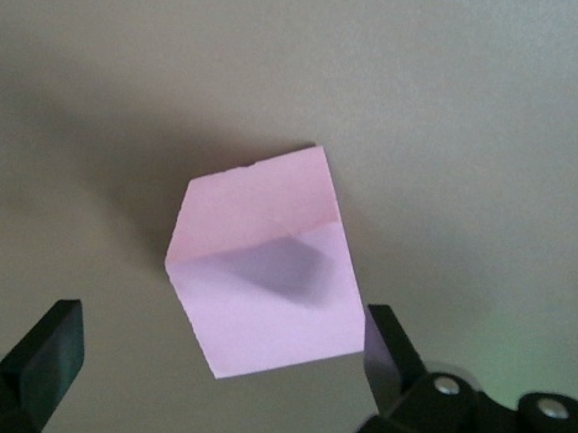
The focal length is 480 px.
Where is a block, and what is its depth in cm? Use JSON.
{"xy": [258, 257], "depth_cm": 16.0}
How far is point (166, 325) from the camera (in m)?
0.26
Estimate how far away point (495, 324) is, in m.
0.26
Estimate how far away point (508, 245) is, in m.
0.24
